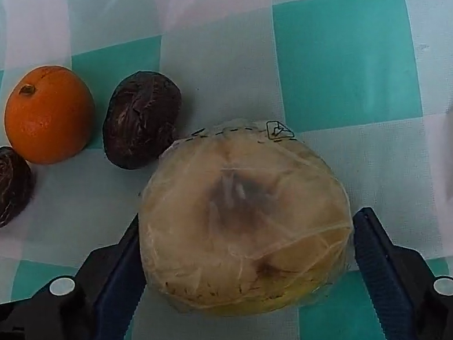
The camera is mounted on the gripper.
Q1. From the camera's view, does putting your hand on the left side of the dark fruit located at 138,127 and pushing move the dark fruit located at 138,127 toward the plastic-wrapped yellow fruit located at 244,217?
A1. yes

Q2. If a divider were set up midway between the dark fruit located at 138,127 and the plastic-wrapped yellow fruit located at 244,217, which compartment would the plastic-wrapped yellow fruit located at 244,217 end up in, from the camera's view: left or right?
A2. right

